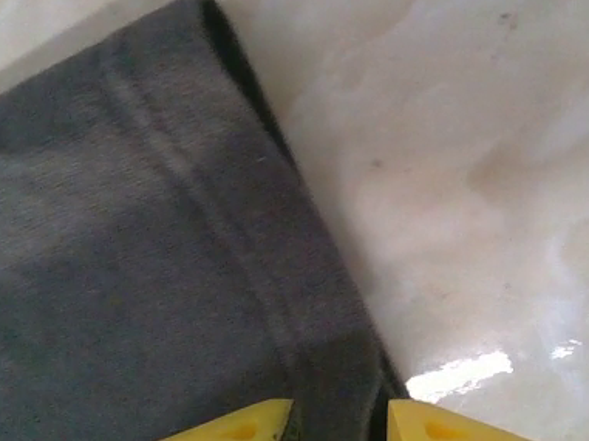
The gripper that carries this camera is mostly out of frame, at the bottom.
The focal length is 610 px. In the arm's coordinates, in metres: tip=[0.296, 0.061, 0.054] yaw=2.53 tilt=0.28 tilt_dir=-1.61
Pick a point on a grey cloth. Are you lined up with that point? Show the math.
Grey cloth: pixel (99, 270)
Going straight down, the gripper lands at: (369, 321)
Gap right in the image ≈ -0.061 m
Gap up in the image ≈ 0.010 m
Image right, in the arm's axes = (cos(yaw), sin(yaw)) = (cos(2.53), sin(2.53)) = (-0.819, 0.574)
Image up, in the arm's axes = (-sin(yaw), cos(yaw)) = (-0.574, -0.819)
Move = gap right × image right + gap up × image up = -0.061 × (-0.819, 0.574) + 0.010 × (-0.574, -0.819) = (0.044, -0.043) m
New position = tip + move = (0.296, 0.061) + (0.044, -0.043) = (0.340, 0.018) m
Distance to move = √(0.044² + (-0.043)²) = 0.062 m
Lined up (within 0.02 m)? 0.062 ≥ 0.02, so no
